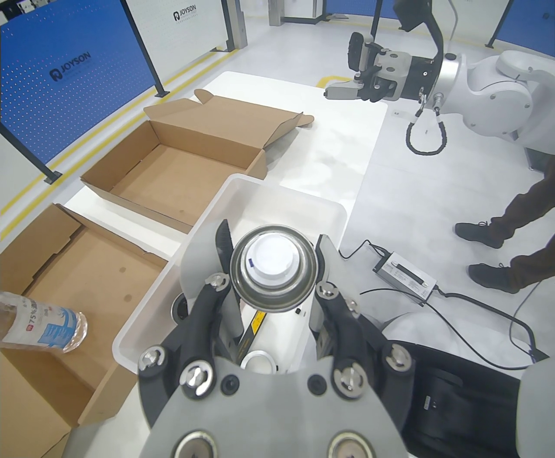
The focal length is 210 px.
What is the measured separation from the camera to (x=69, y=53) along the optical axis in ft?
4.881

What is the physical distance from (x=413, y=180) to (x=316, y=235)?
142.4 cm

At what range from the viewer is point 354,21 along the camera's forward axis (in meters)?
3.321

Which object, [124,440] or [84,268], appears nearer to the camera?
[124,440]

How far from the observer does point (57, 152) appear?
68.21 inches

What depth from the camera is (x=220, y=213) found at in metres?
0.338

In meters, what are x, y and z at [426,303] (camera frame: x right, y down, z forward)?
(0.741, 0.318, 0.982)

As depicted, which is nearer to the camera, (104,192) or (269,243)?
(269,243)

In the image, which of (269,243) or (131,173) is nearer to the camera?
(269,243)

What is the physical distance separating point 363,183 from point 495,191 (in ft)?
3.062

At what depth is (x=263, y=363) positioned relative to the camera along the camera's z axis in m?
0.289

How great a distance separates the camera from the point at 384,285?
42.69 inches

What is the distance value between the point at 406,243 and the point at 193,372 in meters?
1.375

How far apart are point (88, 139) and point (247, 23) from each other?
3413 millimetres

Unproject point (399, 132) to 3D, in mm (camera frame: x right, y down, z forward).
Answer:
(1054, -885, 1695)

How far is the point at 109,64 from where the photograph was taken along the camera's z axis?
70.28 inches

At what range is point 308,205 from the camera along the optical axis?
0.330 meters

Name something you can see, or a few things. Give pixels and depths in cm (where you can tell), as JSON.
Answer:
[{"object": "clear bin", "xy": [282, 193]}, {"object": "metal can", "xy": [272, 271], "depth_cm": 10.4}]
